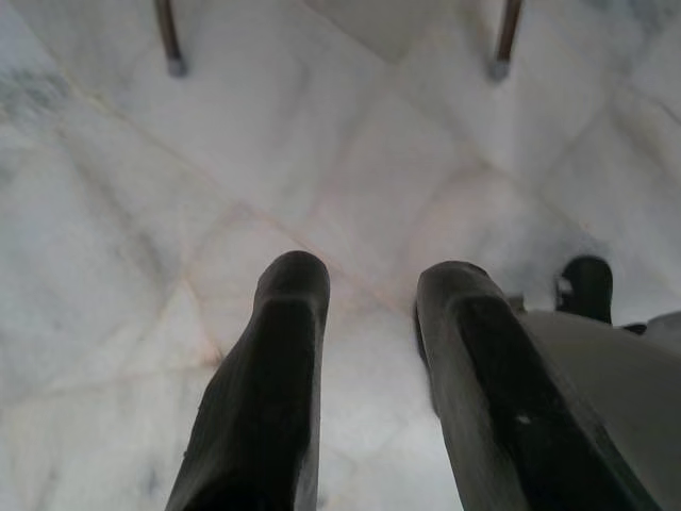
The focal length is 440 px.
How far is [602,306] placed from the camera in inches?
22.75

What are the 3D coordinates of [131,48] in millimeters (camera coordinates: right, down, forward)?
(-307, -296, 623)

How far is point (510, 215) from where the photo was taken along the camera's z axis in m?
0.601

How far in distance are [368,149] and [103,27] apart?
42.5cm

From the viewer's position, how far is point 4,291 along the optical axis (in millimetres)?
649

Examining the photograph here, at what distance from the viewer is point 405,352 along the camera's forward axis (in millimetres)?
613

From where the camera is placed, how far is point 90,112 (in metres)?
0.630

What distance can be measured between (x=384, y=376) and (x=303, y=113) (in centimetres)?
38.9

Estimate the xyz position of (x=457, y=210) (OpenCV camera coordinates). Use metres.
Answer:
(0.157, -0.060, 0.604)

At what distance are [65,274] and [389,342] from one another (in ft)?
1.605

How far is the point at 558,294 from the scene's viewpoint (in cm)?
60.0

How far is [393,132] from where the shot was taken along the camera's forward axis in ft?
1.989

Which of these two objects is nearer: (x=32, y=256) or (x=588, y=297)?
(x=588, y=297)

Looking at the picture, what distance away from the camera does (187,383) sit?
633 mm

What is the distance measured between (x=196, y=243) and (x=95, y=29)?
1.130ft

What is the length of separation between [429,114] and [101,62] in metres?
0.479

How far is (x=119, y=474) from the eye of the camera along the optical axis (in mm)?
644

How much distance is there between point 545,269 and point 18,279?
770 mm

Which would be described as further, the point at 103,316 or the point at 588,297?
the point at 103,316

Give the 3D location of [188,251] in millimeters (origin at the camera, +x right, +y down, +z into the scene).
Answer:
(-224, -2, 626)
